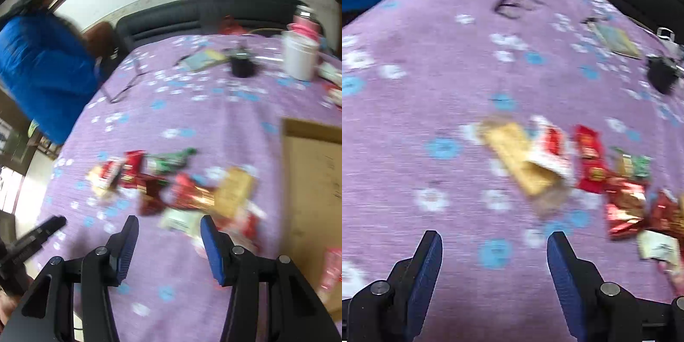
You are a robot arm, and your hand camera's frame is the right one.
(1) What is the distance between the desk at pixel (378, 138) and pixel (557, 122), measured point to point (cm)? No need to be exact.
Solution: roughly 18 cm
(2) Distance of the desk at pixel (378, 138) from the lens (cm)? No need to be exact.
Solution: It's 18 cm away.
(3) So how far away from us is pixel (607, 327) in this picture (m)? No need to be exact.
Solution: 0.06 m from the camera.
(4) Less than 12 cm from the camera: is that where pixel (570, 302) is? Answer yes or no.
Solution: Yes.
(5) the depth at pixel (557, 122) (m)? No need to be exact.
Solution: It's about 0.27 m away.
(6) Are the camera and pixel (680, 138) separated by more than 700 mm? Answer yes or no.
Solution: No.
